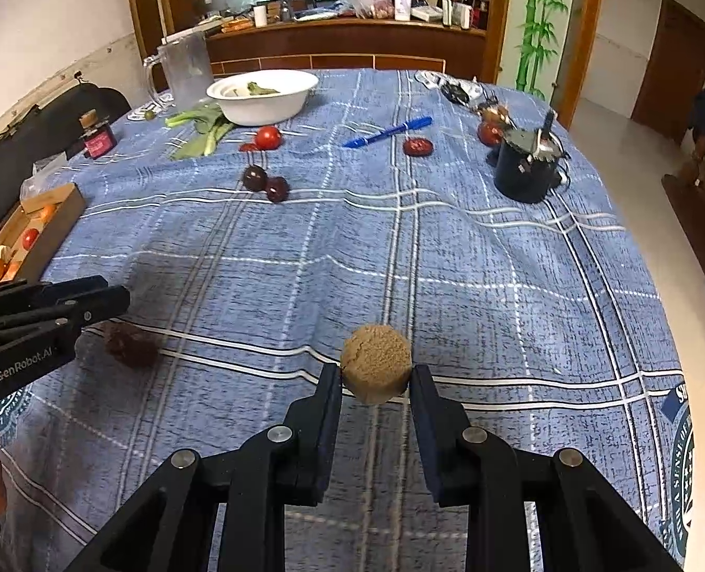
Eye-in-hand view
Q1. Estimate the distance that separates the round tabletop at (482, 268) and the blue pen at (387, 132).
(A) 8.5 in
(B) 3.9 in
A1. (A) 8.5 in

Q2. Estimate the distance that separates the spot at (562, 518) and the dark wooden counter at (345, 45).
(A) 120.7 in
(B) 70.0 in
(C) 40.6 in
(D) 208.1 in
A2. (C) 40.6 in

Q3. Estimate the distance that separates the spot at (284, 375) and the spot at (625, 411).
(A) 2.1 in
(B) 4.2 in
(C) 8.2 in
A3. (C) 8.2 in

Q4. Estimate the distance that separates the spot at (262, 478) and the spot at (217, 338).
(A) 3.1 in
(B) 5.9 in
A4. (B) 5.9 in

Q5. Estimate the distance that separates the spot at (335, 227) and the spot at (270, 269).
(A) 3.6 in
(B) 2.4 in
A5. (B) 2.4 in

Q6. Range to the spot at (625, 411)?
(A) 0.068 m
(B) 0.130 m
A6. (B) 0.130 m

